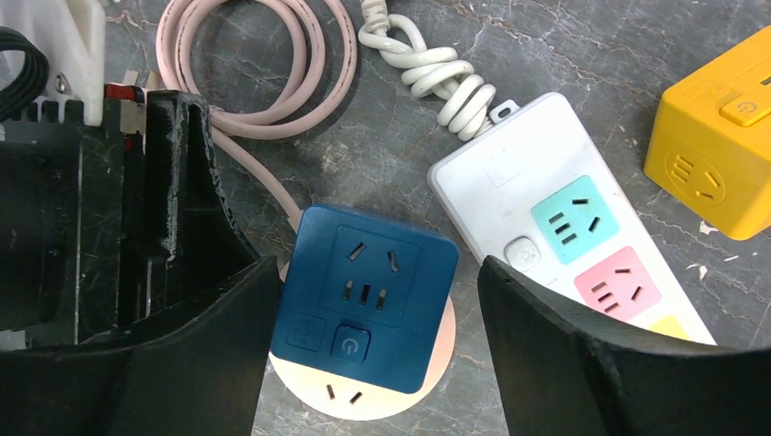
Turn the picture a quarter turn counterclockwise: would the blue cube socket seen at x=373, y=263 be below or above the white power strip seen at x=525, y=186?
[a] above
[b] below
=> [b]
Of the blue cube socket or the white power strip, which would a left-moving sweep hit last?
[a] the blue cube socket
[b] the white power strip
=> [a]
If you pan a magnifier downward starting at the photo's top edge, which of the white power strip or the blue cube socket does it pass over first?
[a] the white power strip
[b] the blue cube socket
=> [a]
